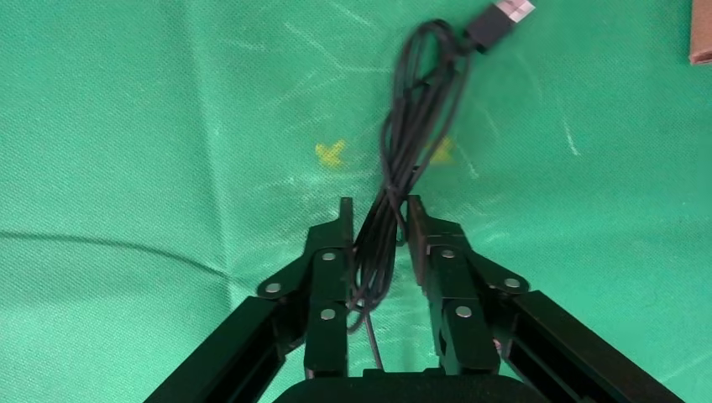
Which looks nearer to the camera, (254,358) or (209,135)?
(254,358)

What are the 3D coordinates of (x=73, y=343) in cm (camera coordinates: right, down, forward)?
(-14.0, 6.8, 17.8)

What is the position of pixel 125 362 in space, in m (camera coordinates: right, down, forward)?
(-0.117, 0.079, 0.183)

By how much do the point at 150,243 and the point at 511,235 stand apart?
7.22 inches

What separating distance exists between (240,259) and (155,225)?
0.04m

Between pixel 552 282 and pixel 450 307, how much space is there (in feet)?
0.48

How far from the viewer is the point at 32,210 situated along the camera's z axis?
165 millimetres

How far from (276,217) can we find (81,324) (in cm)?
10.9

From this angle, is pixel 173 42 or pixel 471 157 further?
pixel 471 157

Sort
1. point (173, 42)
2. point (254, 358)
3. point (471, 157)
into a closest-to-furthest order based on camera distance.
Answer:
1. point (254, 358)
2. point (173, 42)
3. point (471, 157)

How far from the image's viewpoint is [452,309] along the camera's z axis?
86 mm

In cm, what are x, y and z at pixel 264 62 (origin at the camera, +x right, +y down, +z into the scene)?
(-4.3, -6.5, 16.6)

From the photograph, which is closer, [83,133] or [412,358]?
[83,133]

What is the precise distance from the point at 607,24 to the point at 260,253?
208 millimetres

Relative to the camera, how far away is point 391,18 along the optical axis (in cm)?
16.9

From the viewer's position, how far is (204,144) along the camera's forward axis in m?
0.17

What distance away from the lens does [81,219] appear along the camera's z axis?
168mm

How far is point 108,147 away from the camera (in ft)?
0.54

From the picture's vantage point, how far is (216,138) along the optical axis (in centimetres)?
17.0

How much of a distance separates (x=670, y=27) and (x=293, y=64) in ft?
0.63

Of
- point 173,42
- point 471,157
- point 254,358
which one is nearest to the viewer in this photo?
point 254,358

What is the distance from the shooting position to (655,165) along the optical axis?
0.20 metres

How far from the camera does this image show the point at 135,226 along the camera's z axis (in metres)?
0.17
